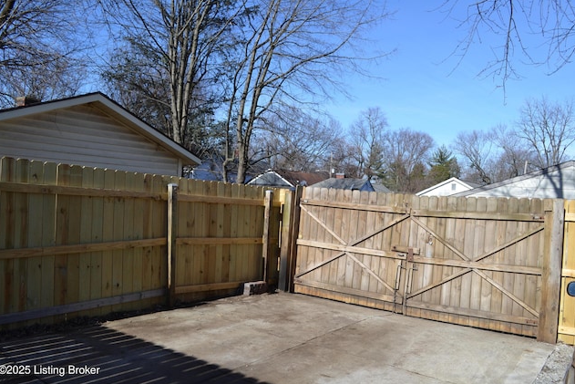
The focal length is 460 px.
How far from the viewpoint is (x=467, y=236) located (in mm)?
7112

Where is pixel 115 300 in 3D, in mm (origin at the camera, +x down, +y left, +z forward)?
(1483, 2355, 6332)

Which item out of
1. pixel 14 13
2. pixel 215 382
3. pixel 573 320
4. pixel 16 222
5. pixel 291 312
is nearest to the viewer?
pixel 215 382

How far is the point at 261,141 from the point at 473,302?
13.3 metres

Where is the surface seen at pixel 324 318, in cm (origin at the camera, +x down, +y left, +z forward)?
(192, -57, 702)

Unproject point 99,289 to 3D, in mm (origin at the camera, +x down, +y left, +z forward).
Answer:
(1292, 2488, 6138)

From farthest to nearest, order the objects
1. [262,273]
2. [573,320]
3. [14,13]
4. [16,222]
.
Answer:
1. [14,13]
2. [262,273]
3. [573,320]
4. [16,222]

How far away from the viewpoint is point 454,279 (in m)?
7.16

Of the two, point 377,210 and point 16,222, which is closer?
point 16,222

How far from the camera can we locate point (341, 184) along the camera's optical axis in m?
36.2

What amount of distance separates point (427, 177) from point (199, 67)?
175 feet

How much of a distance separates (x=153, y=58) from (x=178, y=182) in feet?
37.5

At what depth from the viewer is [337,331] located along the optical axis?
6.34m

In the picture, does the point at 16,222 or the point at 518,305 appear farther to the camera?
the point at 518,305

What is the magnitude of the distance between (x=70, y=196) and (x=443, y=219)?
17.7 ft

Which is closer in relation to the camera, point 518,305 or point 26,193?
point 26,193

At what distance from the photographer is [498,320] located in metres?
6.76

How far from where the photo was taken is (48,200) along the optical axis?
553cm

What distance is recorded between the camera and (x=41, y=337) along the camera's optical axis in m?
5.19

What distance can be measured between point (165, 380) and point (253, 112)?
44.7 ft

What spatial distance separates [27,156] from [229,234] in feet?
13.0

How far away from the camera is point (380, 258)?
309 inches

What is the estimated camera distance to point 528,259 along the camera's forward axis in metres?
6.59
